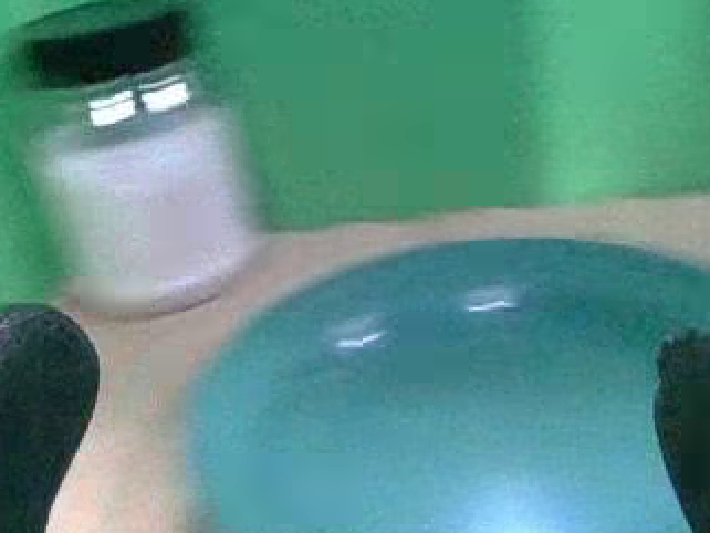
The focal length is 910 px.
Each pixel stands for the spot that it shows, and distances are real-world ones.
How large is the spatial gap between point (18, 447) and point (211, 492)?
0.23 metres

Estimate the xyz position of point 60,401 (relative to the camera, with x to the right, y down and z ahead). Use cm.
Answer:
(-3.1, 1.4, 9.1)

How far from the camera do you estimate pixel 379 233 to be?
0.53 meters

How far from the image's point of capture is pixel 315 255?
0.52m

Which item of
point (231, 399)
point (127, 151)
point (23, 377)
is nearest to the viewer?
point (23, 377)

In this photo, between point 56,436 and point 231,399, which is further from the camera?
point 231,399

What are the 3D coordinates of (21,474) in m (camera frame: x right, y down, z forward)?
(-0.030, 0.019, 0.080)

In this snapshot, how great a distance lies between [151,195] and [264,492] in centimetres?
19.8

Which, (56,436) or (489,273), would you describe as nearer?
(56,436)

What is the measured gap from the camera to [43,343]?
0.09m

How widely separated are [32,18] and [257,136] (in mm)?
145

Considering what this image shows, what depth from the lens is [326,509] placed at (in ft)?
1.03

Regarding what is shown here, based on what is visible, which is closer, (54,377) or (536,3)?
(54,377)

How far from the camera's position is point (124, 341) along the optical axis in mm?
455

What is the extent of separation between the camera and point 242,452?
0.33m

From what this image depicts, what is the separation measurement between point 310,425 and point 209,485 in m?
0.06

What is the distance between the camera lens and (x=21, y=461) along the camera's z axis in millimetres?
80

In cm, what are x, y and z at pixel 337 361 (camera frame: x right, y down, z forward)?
(-0.9, 4.1, 38.9)

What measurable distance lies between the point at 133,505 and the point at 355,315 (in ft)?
0.42

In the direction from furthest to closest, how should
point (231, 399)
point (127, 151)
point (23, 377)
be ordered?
1. point (127, 151)
2. point (231, 399)
3. point (23, 377)

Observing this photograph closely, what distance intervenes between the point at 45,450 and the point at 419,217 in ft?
1.50

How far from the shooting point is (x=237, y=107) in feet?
1.73

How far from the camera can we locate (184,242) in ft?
1.55
